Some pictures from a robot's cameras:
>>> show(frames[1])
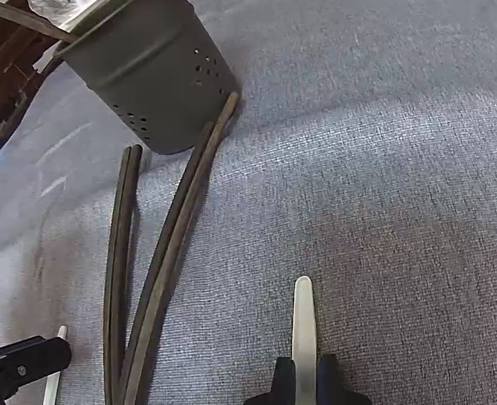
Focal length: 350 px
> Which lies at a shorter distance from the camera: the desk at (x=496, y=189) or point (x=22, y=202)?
the desk at (x=496, y=189)
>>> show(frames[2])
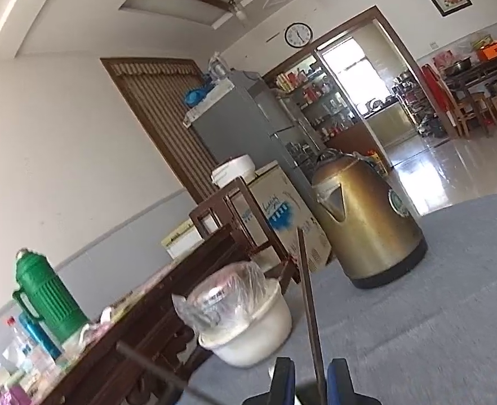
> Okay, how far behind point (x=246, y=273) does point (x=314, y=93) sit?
399.7 cm
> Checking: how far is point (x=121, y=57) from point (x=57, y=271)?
223.9 cm
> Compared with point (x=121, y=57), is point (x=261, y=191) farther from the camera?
no
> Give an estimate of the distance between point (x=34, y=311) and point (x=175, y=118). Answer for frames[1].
17.1 cm
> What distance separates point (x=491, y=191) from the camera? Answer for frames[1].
12.4 cm
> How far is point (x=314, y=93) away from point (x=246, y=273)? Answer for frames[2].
440.7 cm
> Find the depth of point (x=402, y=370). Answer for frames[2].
31.8 cm
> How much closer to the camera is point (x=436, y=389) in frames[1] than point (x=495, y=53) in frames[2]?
273.9 cm
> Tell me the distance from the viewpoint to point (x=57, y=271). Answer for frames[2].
158.3 cm
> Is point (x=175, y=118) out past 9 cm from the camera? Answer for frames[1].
yes
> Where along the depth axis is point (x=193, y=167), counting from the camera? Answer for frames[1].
19.2 cm
